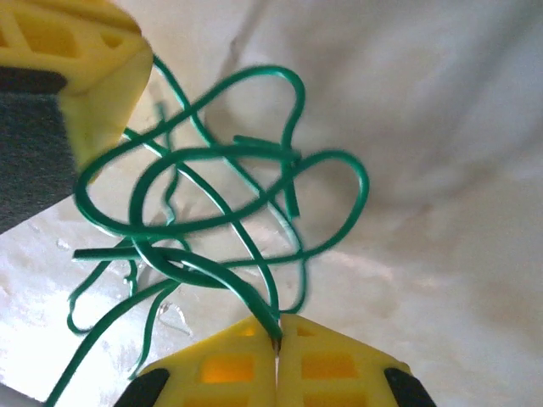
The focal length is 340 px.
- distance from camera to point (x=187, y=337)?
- Around 153 mm.
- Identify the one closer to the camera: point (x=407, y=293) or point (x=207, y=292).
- Point (x=407, y=293) is nearer the lens.
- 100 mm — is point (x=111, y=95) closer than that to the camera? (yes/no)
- Yes
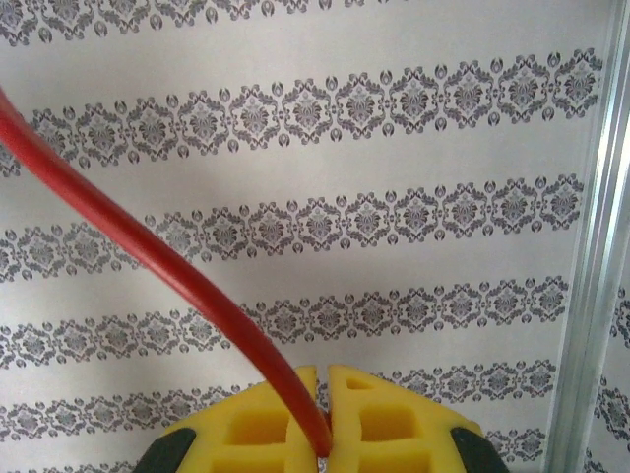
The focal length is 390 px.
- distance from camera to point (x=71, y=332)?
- Around 536 mm.
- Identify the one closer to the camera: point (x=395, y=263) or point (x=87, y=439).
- Point (x=395, y=263) is nearer the lens.
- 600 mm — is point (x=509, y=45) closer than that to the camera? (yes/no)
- Yes
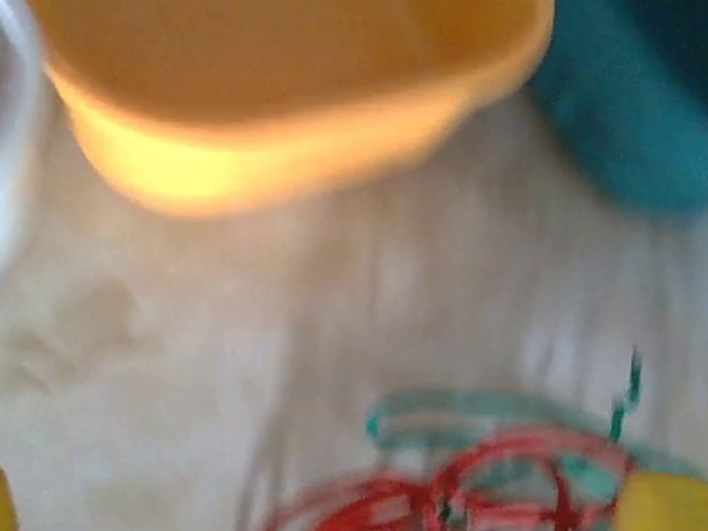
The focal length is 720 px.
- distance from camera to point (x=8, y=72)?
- Around 186 mm.
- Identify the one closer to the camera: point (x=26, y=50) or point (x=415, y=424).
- Point (x=26, y=50) is nearer the lens.
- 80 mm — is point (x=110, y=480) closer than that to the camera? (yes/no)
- No
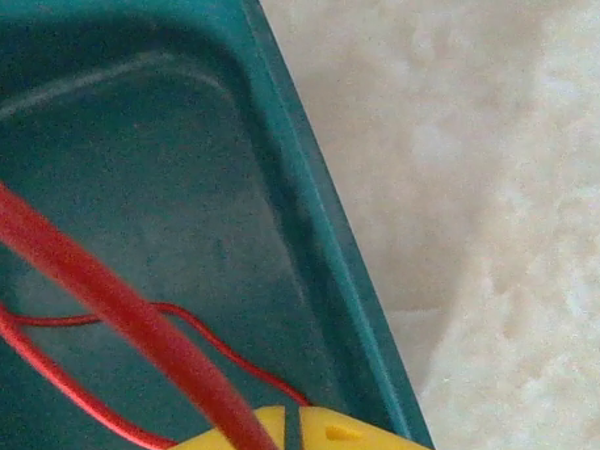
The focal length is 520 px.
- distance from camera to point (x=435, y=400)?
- Around 192 mm.
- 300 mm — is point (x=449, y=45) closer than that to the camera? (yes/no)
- Yes
